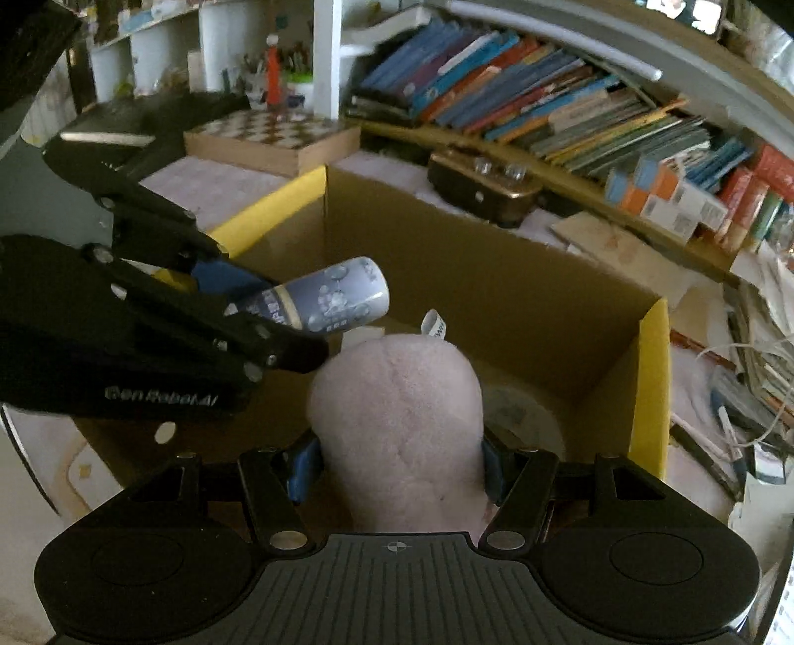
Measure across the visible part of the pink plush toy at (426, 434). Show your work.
Actual size ≈ 5.4 cm
Endpoints: (321, 447), (484, 428)
Size in pixels = sqrt((484 - 321)^2 + (447 - 428)^2) = 164 px
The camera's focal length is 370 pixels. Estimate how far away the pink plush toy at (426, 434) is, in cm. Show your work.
Depth = focal length * actual size / size in pixels = 370 * 5.4 / 164 = 12.2 cm
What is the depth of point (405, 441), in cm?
10.9
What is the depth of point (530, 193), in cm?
38.1
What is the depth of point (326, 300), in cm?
16.0
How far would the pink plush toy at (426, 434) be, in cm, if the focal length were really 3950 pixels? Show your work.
Depth = focal length * actual size / size in pixels = 3950 * 5.4 / 164 = 130.1 cm
